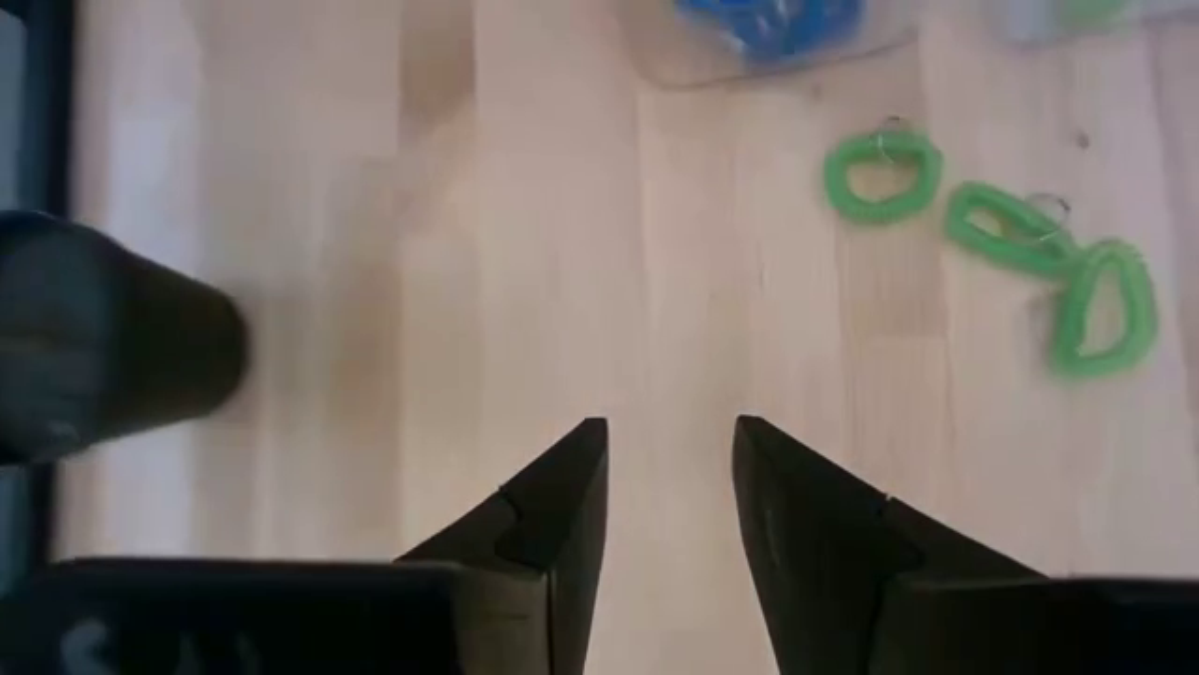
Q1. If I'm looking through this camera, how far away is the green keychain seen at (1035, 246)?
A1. 27.2 centimeters

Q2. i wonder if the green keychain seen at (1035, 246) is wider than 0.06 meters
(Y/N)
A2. N

